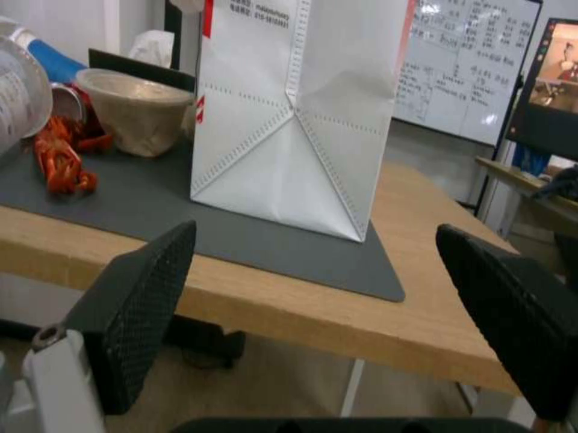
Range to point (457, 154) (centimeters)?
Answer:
294.9
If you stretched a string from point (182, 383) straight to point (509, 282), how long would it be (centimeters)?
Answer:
115.5
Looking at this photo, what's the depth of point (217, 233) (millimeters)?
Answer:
264
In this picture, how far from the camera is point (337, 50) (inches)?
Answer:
11.0
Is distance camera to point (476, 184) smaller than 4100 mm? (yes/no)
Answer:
Yes.
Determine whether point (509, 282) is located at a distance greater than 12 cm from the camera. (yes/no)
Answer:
No.
